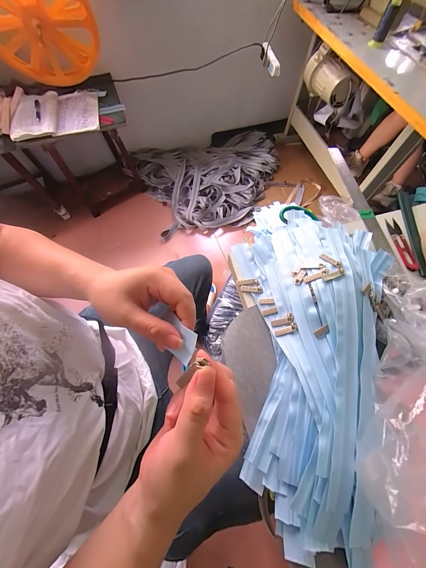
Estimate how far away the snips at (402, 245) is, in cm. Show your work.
Opposite edges: (386, 220), (413, 271)
Physical size ≈ 11.8 cm
Apparent size = √((413 - 386)² + (271 - 220)²) = 58 px
Focal length ≈ 230 px
Distance from the camera = focal length · physical size / apparent size = 230 · 11.8 / 58 = 46.8 cm
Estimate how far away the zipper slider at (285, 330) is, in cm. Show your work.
Opposite edges: (274, 335), (297, 326)
Physical size ≈ 3.8 cm
Apparent size = √((297 - 274)² + (335 - 326)²) = 25 px
Distance from the camera = focal length · physical size / apparent size = 230 · 3.8 / 25 = 35.0 cm
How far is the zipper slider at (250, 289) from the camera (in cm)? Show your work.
Opposite edges: (240, 288), (263, 290)
Physical size ≈ 3.9 cm
Apparent size = √((263 - 240)² + (290 - 288)²) = 23 px
Distance from the camera = focal length · physical size / apparent size = 230 · 3.9 / 23 = 39.0 cm
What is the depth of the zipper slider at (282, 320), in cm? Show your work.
Opposite edges: (271, 326), (293, 315)
Physical size ≈ 3.8 cm
Apparent size = √((293 - 271)² + (326 - 315)²) = 25 px
Distance from the camera = focal length · physical size / apparent size = 230 · 3.8 / 25 = 35.0 cm
